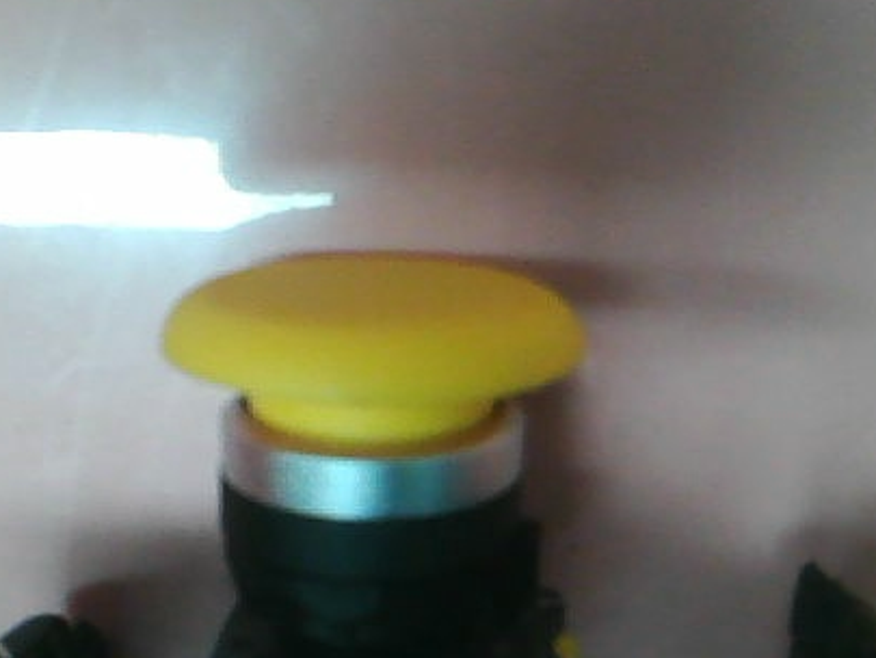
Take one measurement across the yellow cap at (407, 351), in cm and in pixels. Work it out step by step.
Physical size ≈ 3.7 cm
Edge pixels: (167, 351), (580, 351)
Size in pixels = 580 − 167 = 413 px
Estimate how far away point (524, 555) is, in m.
0.105
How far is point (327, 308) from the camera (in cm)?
9.1
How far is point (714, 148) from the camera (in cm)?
11.7
